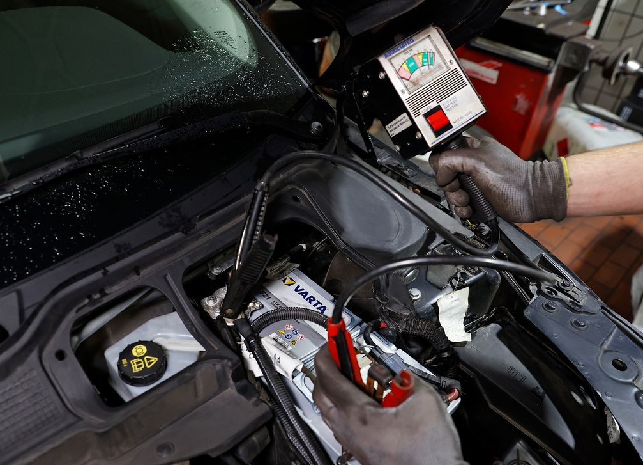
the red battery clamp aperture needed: 4.6 cm
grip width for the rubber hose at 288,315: 1.9 cm
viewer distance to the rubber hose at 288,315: 112.1 cm
